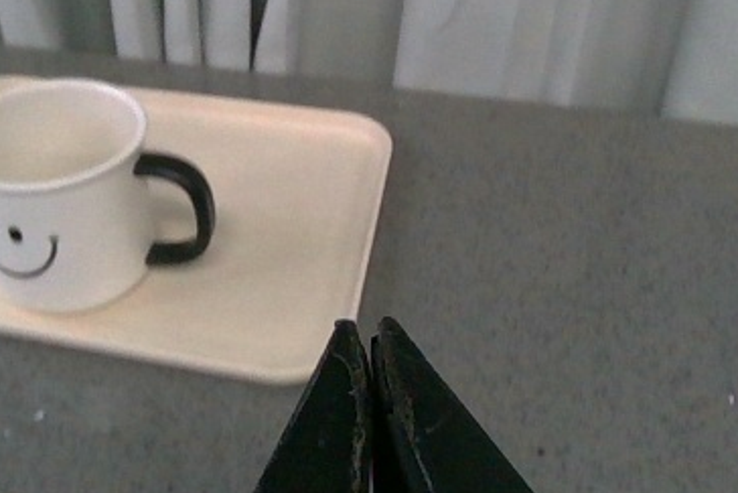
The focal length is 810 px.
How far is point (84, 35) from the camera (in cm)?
66.6
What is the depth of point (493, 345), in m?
0.40
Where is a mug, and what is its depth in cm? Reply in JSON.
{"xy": [69, 199], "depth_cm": 36.7}
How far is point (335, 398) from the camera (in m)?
0.08
